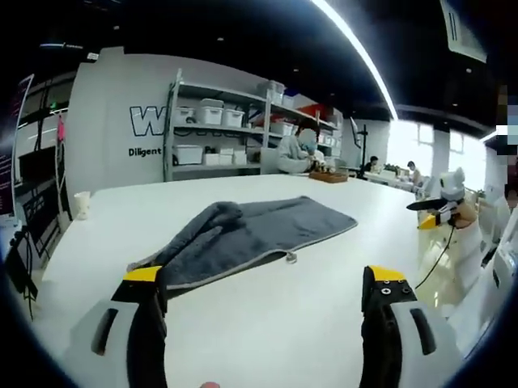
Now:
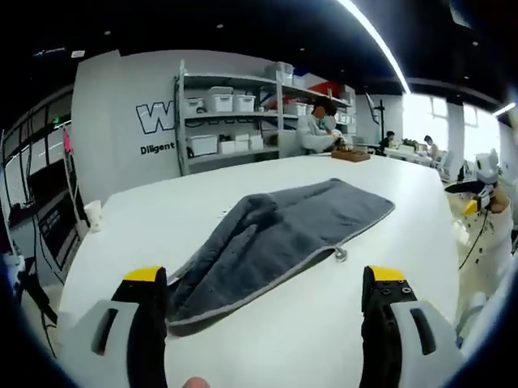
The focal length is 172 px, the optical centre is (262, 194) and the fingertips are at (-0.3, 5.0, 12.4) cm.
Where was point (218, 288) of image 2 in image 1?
[181, 270]
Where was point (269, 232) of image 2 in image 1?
[231, 234]
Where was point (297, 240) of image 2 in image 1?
[254, 243]
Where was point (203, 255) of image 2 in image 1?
[173, 244]
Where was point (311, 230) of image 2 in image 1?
[268, 237]
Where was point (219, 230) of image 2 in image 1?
[190, 226]
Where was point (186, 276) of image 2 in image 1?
[157, 258]
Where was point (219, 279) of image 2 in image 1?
[183, 263]
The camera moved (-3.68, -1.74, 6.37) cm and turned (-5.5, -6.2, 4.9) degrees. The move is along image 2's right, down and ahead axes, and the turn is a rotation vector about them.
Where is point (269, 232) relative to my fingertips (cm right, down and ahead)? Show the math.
Same point in image 1: (231, 234)
Lens distortion: small
Without the rotation = (231, 234) rotated by (5.5, 6.2, -4.9) degrees = (253, 218)
Disparity in x = 253 - 269 = -16 px
Pixels from centre = 253 - 262 = -9 px
Depth = (focal length * move right - pixels from centre * move ahead) / disparity = (172 * (-3.68) - (-9) * 6.37) / (-16) = (-632.96 - (-57.33)) / (-16) = -575.63 / (-16) = 36.0 cm
Right of the camera: about 1.5 cm
Down from the camera: about 8.2 cm
From the fingertips = (right, down, depth) - fingertips = (1.5, 8.2, 36.0) - (-0.3, 5.0, 12.4) = (1.8, 3.2, 23.6) cm
Is that point where the fingertips would close? no
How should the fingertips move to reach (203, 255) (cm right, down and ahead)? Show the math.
Same point in image 1: (173, 244)
Lens distortion: too large to triangulate
Depth by eye: about 24.3 cm
Right of the camera: about -9.1 cm
Down from the camera: about 9.6 cm
From the fingertips = (right, down, depth) - fingertips = (-9.1, 9.6, 24.3) - (-0.3, 5.0, 12.4) = (-8.8, 4.6, 11.9) cm
Is that point where the fingertips would close? no
